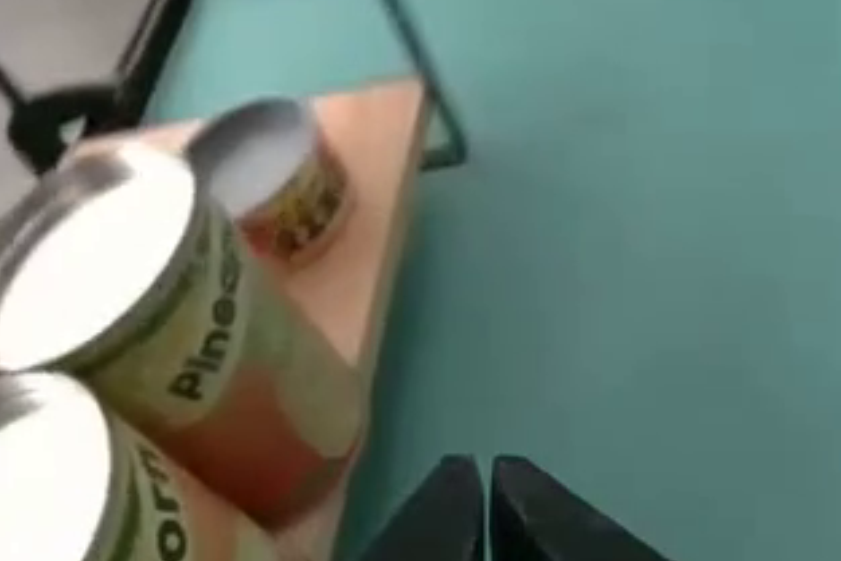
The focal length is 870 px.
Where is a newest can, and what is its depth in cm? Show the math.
Location: (264, 162)
Edges: (231, 110), (326, 247)
Span in pixels = √((326 − 231)² + (247 − 110)²) = 167 px
Actual span ≈ 6.4 cm
Distance = focal length × actual span ÷ span in pixels = 870 × 6.4 ÷ 167 = 33.3 cm
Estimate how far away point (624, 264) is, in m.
0.319
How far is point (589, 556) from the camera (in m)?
0.076
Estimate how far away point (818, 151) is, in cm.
31.3
